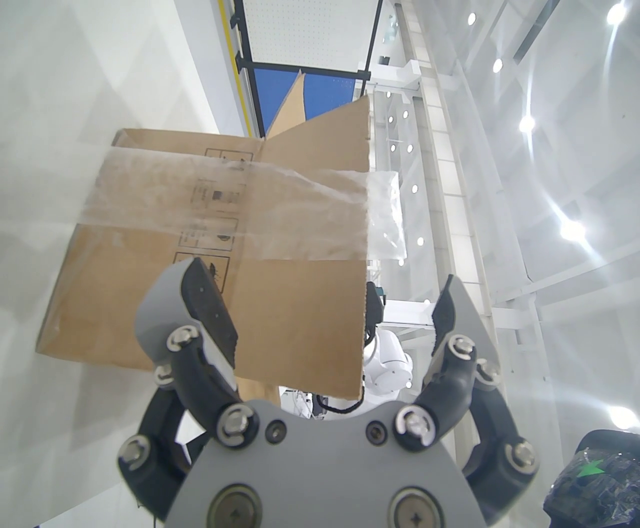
closest to lens, the surface at (491, 85) or the surface at (176, 32): the surface at (176, 32)
camera depth of the surface at (205, 317): 0.09 m
distance the surface at (491, 85) to the surface at (205, 317): 7.46 m
camera range to the surface at (313, 267): 0.18 m
sensor-to-surface at (209, 39) distance: 1.53 m
closer one (the surface at (189, 18), the surface at (450, 122)): the surface at (189, 18)
